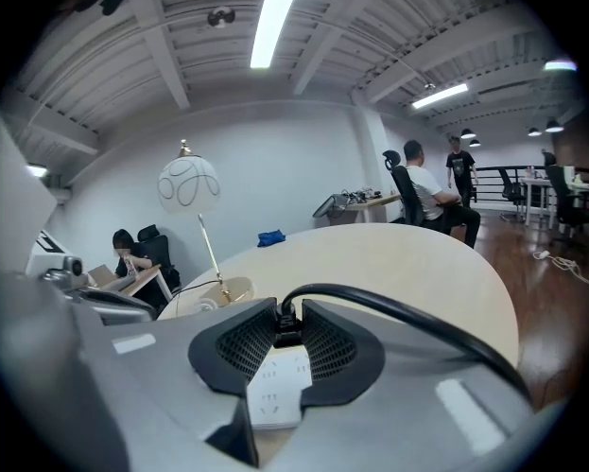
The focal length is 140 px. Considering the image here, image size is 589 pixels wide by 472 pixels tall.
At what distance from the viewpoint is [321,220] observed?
222.1 centimetres

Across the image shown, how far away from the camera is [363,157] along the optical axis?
2.383 metres

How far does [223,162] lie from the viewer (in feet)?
5.303

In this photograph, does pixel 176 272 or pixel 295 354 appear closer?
pixel 295 354

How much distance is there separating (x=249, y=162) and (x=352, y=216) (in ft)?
6.215

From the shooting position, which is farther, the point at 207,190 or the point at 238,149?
the point at 238,149

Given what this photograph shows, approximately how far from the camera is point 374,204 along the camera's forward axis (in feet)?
4.697

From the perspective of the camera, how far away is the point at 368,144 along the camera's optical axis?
7.314 feet

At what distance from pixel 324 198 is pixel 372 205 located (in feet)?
2.904

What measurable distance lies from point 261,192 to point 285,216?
47.4cm

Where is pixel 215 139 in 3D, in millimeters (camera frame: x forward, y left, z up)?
(1519, 1045, 1273)

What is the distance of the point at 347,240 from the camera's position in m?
0.580

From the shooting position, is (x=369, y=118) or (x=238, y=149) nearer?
(x=238, y=149)

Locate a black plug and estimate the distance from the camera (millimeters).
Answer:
(288, 324), 97 millimeters

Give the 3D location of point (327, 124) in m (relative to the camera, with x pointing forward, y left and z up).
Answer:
(2.024, -0.569, 1.891)

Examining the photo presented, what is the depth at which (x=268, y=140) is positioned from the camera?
1.761m

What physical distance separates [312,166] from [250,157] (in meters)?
0.929

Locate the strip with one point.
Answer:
(270,395)

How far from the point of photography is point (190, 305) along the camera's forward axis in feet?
1.081
